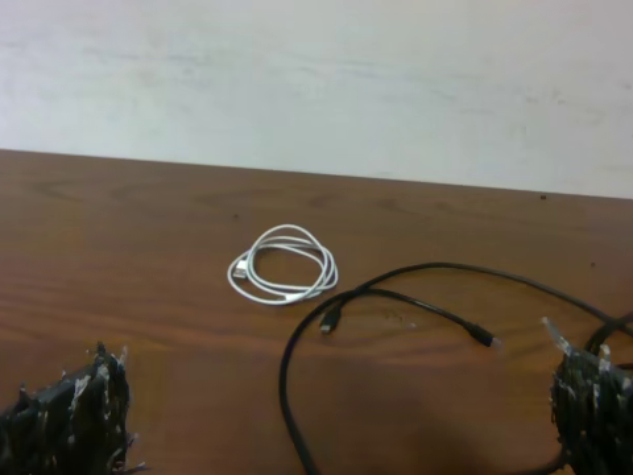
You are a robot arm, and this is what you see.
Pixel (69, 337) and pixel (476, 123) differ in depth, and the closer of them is pixel (69, 337).
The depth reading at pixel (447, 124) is 22.8 inches.
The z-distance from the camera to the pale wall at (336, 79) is 21.7 inches.
